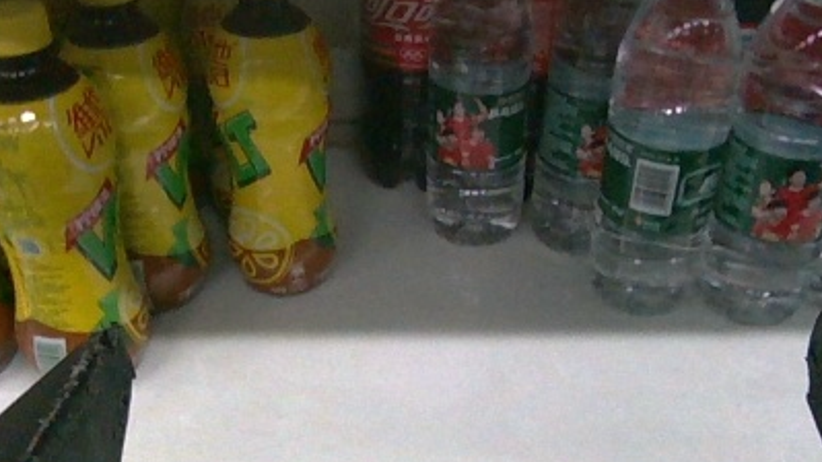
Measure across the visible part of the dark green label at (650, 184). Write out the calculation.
True size ~ 5.9 cm
Endpoints: (603, 175), (713, 196)
Size in pixels = sqrt((713 - 603)**2 + (196 - 175)**2) = 112 px
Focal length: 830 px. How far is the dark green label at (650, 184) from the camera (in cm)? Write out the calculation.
Depth = focal length * true size / size in pixels = 830 * 5.9 / 112 = 43.7 cm
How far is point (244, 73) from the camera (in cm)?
42.6
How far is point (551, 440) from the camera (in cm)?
41.8
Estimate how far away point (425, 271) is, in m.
0.54
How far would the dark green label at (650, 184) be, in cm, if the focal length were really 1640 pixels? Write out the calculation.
Depth = focal length * true size / size in pixels = 1640 * 5.9 / 112 = 86.4 cm
